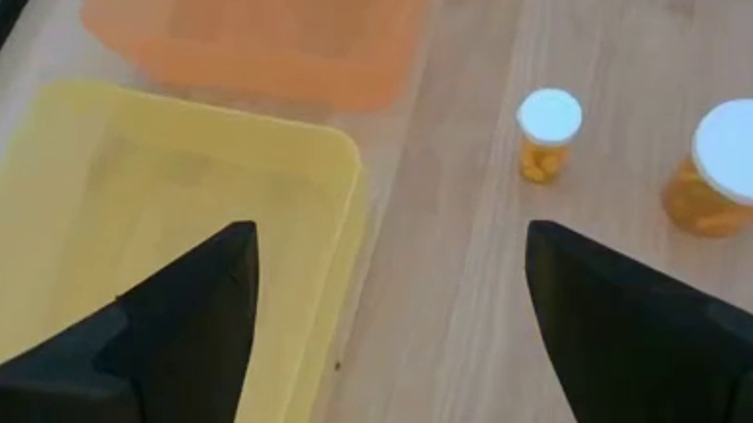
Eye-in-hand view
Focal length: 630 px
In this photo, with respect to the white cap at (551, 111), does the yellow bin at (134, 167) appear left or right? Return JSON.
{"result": "left"}
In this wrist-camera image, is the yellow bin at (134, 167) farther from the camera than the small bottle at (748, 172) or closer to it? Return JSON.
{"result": "farther"}
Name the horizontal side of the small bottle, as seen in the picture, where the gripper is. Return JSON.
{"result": "left"}
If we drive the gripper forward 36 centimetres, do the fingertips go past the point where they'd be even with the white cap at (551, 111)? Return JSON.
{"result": true}
